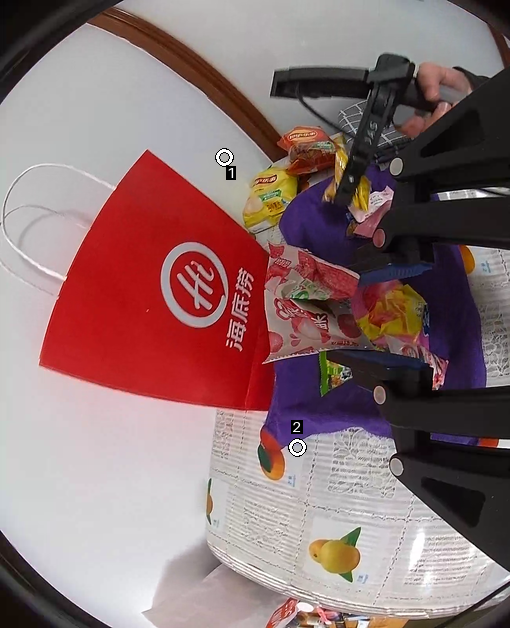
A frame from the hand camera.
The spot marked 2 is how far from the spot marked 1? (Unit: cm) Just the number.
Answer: 57.8
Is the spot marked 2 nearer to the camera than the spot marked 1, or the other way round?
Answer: spot marked 2
